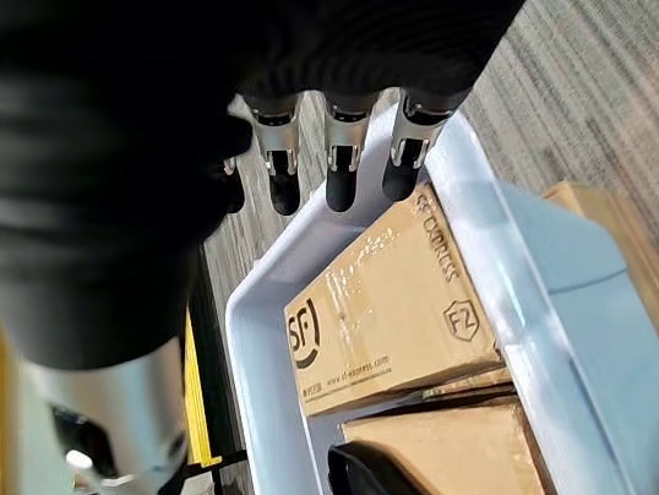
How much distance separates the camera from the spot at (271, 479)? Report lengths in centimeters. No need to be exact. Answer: ~40 cm
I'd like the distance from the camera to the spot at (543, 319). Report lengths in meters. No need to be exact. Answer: ~0.18 m
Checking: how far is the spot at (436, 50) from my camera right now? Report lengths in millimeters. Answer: ~71 mm
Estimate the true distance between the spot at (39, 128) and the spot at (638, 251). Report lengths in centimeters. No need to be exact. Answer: ~51 cm
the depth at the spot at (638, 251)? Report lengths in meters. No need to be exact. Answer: ~0.41 m
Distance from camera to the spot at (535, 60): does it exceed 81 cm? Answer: No
